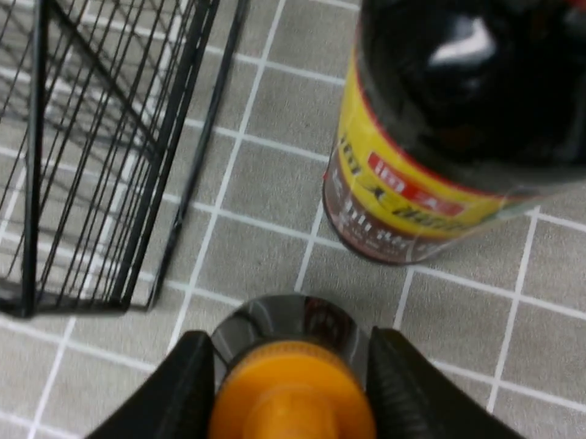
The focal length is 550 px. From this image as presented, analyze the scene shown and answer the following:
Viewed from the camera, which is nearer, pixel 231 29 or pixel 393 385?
pixel 393 385

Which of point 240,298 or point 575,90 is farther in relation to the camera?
point 240,298

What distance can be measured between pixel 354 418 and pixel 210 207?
7.49 inches

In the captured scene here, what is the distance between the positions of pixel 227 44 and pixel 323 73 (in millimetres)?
51

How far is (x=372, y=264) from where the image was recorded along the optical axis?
265 millimetres

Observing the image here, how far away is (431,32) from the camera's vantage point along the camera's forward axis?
0.305ft

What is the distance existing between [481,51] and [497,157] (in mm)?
19

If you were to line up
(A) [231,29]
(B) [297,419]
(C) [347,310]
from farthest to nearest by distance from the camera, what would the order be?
(A) [231,29] → (C) [347,310] → (B) [297,419]

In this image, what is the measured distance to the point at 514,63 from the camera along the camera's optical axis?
0.287 feet

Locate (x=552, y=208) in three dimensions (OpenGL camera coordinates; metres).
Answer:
(0.123, 0.005, -0.269)

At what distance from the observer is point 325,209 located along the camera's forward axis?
9.98 inches

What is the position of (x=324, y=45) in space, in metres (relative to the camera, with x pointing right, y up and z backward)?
(0.016, 0.089, -0.285)

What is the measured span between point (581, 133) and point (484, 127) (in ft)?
0.049

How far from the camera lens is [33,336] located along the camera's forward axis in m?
0.258

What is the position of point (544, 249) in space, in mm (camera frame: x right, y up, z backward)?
(118, -14, -265)

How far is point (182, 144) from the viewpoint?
0.275 metres

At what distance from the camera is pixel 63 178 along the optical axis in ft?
0.895

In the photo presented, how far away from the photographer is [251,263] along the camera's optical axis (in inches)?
10.43

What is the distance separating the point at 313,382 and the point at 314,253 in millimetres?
176

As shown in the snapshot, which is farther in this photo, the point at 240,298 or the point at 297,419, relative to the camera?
the point at 240,298

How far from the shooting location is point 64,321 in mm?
260

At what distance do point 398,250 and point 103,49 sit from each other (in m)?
0.186

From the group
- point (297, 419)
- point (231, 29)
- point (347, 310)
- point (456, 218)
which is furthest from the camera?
point (231, 29)
